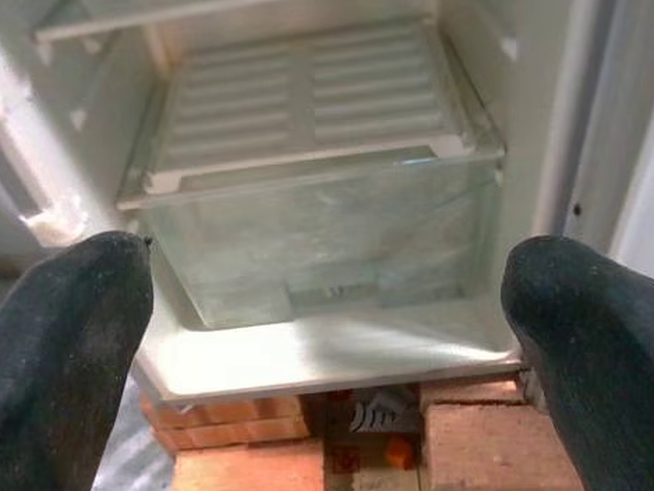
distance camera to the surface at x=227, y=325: 28.3 in.
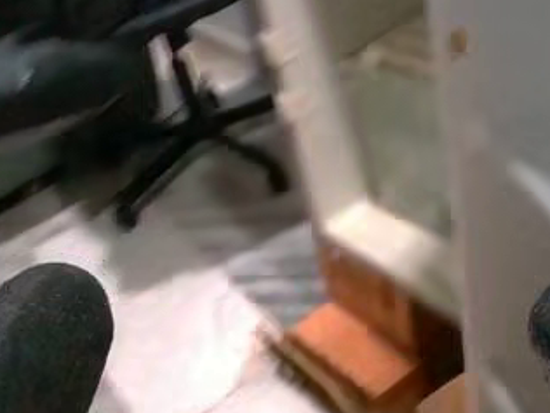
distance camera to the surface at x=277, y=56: 33.8 in.
